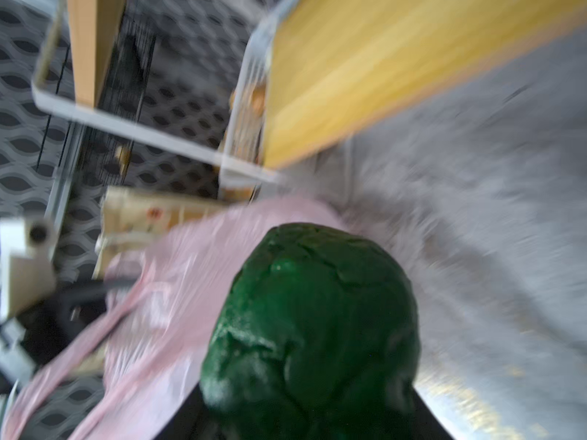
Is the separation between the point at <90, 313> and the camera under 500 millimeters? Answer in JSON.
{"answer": true}
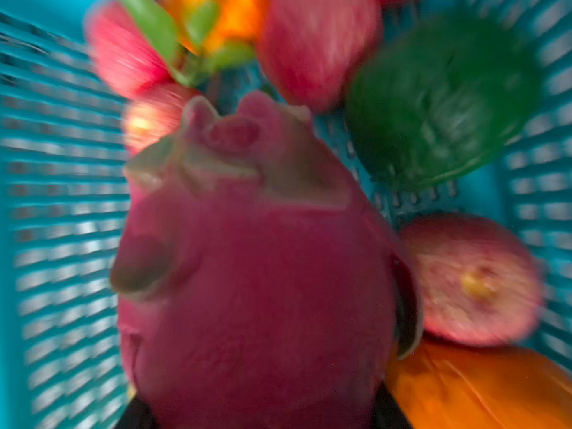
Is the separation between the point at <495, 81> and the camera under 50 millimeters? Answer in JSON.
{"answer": false}
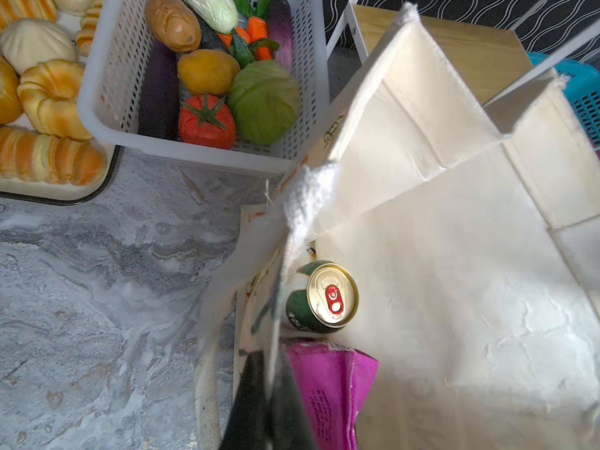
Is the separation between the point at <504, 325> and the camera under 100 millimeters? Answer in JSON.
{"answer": false}
